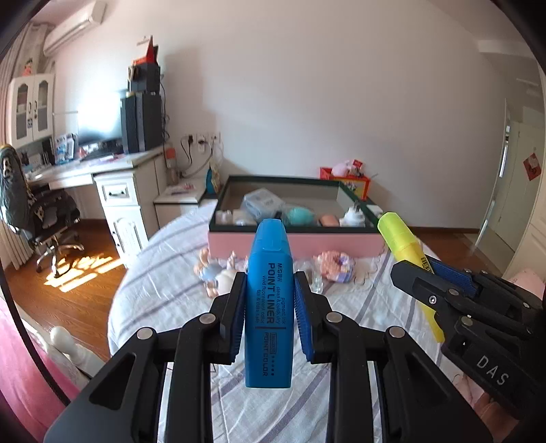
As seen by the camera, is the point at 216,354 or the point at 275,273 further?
the point at 275,273

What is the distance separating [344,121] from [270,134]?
556mm

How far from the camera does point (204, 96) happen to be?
1.192m

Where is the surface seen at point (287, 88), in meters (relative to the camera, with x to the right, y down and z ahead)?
(0.129, -0.919, 1.202)

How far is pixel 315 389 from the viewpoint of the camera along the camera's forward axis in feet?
0.468

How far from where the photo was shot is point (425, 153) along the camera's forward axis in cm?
142.3

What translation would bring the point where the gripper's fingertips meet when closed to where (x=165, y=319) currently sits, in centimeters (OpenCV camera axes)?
(-11.6, 7.3, 7.0)

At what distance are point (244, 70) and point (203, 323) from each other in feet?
4.933

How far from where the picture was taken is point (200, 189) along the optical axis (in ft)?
4.132

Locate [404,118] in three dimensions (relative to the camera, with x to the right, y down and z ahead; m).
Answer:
(1.118, -0.868, 1.288)

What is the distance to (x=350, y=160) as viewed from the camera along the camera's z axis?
1461mm

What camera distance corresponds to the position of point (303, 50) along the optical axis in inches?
41.88

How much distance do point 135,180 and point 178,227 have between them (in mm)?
794

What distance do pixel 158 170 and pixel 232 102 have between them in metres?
0.663

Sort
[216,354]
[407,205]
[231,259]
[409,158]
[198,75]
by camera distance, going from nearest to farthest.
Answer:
[216,354] → [231,259] → [198,75] → [409,158] → [407,205]

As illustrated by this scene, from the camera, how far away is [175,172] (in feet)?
4.374

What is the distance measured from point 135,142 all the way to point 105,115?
0.489 meters

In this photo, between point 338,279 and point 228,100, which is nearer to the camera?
point 338,279

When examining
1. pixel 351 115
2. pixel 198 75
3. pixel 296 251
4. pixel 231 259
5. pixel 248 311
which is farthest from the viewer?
pixel 351 115

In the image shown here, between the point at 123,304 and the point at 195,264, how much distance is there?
12.0cm

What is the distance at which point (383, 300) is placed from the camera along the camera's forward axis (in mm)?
240

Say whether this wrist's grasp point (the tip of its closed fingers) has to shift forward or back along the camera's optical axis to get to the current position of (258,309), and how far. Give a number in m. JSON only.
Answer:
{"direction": "back", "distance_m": 0.032}

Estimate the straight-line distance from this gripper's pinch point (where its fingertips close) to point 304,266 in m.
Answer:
0.177

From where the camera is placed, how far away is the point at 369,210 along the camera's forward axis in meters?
0.359

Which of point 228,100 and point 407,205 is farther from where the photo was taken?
point 407,205

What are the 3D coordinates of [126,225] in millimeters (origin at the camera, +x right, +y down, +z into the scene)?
(-830, 9, 1031)

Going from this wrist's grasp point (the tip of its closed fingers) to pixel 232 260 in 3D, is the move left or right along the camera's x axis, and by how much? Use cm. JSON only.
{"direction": "left", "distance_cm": 4.2}
